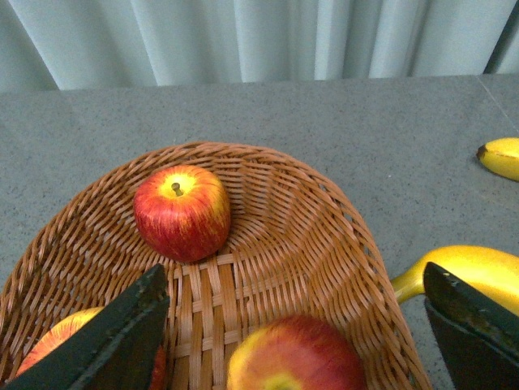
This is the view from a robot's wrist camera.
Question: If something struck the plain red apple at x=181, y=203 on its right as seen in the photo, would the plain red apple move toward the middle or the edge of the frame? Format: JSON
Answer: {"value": "the edge"}

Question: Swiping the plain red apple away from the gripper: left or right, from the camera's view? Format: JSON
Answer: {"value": "left"}

